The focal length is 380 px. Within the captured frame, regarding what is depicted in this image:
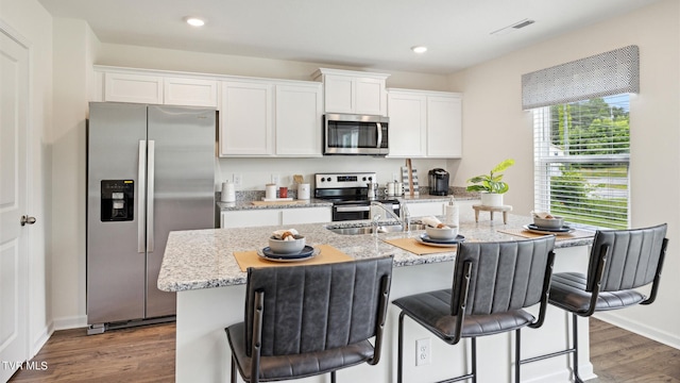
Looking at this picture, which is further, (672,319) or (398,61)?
(398,61)

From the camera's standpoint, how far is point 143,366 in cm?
245

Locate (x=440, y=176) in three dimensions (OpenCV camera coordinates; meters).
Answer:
(1.24, -0.19, 4.69)

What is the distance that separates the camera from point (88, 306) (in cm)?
294

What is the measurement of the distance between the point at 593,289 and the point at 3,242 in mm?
3082

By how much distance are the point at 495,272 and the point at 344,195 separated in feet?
10.3

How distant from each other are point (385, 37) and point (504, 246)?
268 centimetres

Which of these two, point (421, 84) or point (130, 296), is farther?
point (421, 84)

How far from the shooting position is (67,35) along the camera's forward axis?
3.04 m

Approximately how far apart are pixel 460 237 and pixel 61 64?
3.27 metres

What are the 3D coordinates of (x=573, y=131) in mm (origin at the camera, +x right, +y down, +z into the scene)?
(2125, -547, 3471)

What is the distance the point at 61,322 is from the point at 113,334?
470mm

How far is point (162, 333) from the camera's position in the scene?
9.79ft

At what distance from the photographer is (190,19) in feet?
10.0

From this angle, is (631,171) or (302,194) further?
(302,194)

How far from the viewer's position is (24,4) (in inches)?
98.5

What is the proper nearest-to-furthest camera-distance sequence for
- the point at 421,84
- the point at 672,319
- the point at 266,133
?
the point at 672,319, the point at 266,133, the point at 421,84

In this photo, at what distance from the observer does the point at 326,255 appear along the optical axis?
1586 millimetres

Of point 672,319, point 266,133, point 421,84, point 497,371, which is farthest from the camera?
point 421,84

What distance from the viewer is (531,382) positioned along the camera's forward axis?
6.97ft

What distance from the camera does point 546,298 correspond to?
5.14 feet

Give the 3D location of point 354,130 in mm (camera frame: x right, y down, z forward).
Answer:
(158, -674, 4203)

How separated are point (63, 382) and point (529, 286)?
2.60 meters
